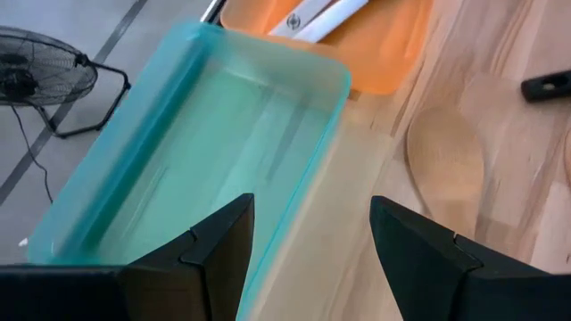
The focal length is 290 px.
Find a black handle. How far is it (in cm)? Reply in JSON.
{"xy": [548, 87], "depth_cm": 26.1}
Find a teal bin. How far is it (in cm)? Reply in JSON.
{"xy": [217, 134], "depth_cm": 31.3}
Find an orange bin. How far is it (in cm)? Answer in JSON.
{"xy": [376, 43], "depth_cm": 31.7}
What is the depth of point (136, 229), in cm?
29.2
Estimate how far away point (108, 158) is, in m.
0.272
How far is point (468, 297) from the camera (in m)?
0.057
